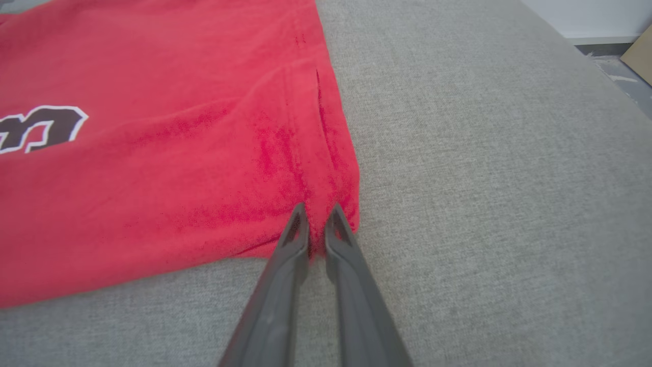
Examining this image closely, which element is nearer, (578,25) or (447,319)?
(447,319)

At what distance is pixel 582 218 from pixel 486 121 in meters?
0.06

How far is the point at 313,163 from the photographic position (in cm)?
10.9

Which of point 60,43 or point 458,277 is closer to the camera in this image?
point 458,277

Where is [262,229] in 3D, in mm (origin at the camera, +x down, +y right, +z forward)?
(19, -25, 102)

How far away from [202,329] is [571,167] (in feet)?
0.60

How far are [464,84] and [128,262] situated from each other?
0.614 feet

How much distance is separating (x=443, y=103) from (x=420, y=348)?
118mm

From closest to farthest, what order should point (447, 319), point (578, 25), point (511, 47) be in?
point (447, 319), point (511, 47), point (578, 25)

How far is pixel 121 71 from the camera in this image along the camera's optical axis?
0.14 metres

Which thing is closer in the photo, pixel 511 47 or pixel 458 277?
pixel 458 277

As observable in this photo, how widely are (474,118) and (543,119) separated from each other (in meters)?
0.04

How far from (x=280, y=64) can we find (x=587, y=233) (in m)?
0.17

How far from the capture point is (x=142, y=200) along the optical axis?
0.10 m

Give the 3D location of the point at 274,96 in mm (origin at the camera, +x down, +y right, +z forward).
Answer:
(-42, -25, 122)

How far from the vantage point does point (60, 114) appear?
12.6cm

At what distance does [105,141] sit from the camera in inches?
4.48

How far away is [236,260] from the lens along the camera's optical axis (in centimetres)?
10.0

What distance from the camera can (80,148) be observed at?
0.11 m

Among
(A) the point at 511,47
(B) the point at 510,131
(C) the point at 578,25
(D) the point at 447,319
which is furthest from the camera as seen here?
(C) the point at 578,25

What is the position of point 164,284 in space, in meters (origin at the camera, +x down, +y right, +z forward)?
(0.040, -0.064, 0.097)

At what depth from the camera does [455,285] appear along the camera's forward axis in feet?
0.32

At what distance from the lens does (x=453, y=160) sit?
12.0 cm
